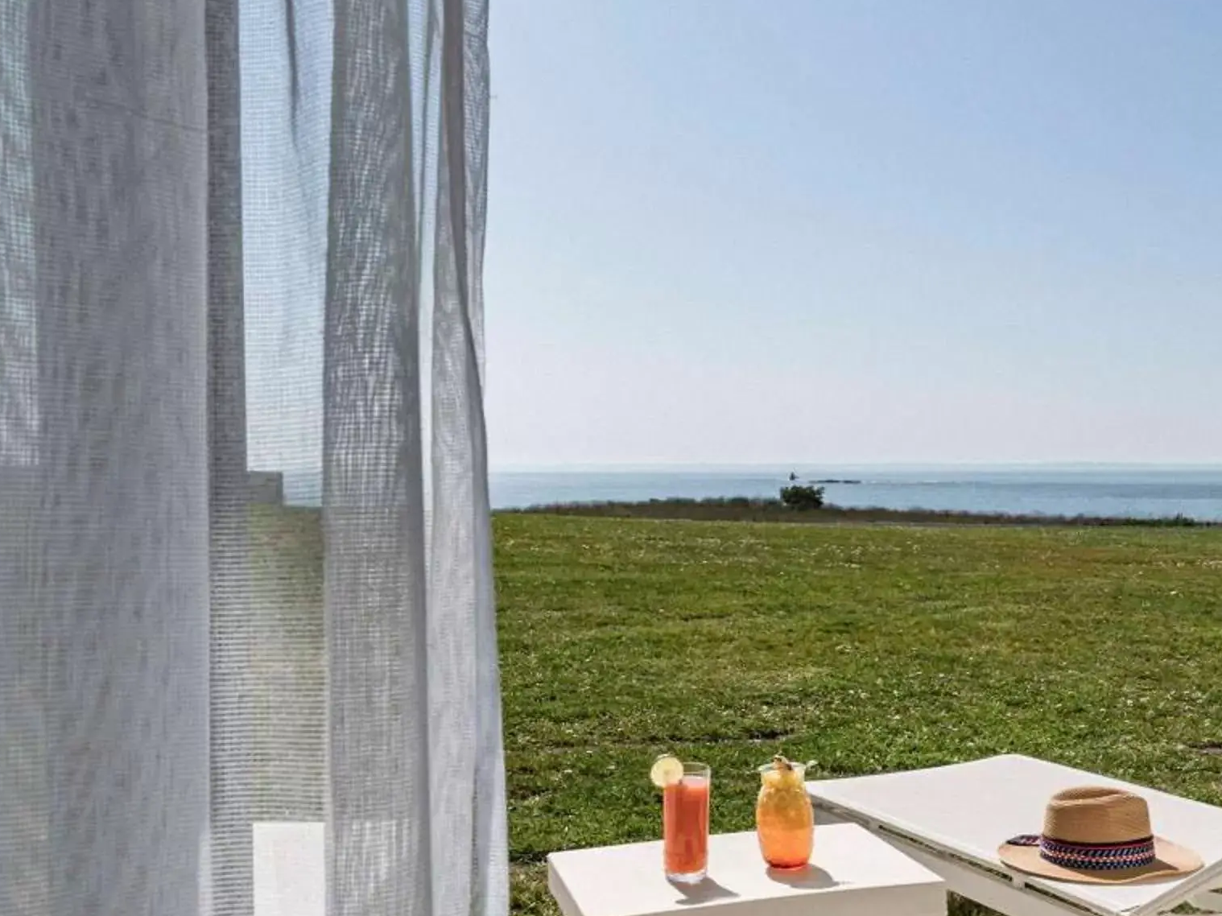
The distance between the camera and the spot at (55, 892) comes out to 126 cm.
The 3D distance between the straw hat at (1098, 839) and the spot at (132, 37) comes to 212 cm.
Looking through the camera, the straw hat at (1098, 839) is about 301 cm away.
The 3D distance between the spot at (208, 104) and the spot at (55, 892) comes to 56 cm.
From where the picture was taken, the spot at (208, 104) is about 130 cm away.
